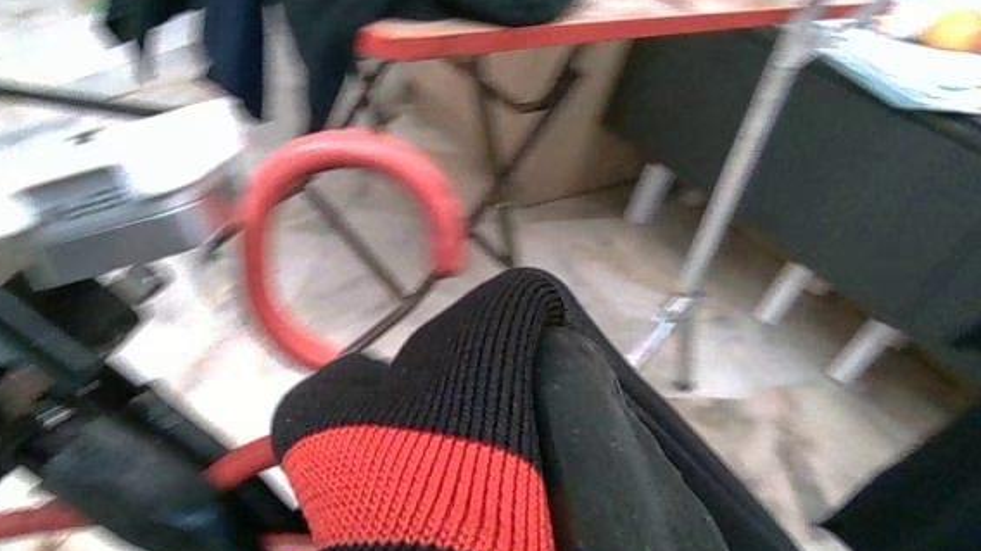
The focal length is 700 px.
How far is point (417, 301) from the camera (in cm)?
111.4
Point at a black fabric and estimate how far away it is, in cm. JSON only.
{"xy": [911, 527], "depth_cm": 87.2}
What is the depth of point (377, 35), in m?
0.550
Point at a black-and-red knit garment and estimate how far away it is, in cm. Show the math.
Location: (408, 455)
Edge pixels: (304, 509), (546, 504)
Size in pixels = √((546 - 304)² + (509 - 504)²) = 242 px
Physical size ≈ 2.3 cm
Distance = focal length · physical size / size in pixels = 700 · 2.3 / 242 = 6.7 cm
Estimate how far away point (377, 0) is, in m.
0.559
